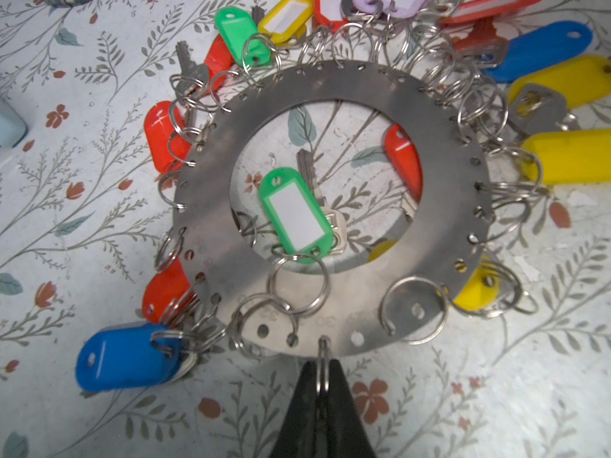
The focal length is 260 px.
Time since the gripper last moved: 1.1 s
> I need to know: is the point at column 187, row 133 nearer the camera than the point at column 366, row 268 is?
Nope
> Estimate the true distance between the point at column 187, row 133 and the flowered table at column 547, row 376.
189 mm
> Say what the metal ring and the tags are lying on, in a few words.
A floral-patterned cloth
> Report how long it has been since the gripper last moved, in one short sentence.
The gripper last moved 1.1 s ago.
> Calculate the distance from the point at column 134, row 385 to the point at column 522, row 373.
147 mm
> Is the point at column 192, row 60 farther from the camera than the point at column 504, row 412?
Yep
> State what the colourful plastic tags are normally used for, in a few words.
Labelling keys
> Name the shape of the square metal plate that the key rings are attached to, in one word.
Round
